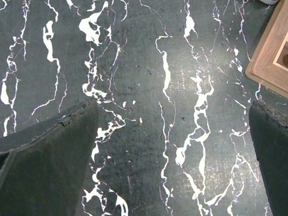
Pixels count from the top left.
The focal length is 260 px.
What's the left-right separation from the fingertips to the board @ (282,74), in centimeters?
Right by 13 centimeters

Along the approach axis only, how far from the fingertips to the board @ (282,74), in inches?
4 inches

